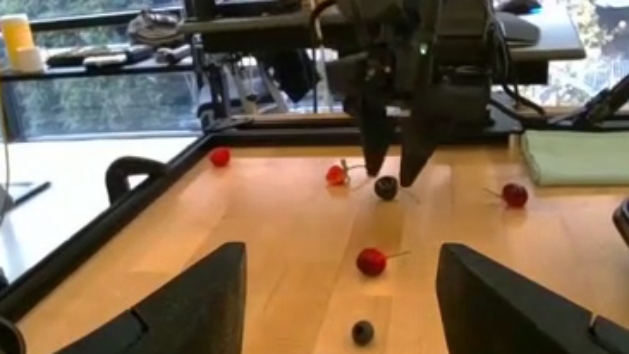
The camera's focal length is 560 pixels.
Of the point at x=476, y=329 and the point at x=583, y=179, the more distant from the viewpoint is the point at x=583, y=179.
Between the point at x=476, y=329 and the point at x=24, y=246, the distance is 111.4 inches.
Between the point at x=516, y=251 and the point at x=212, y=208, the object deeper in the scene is the point at x=212, y=208.
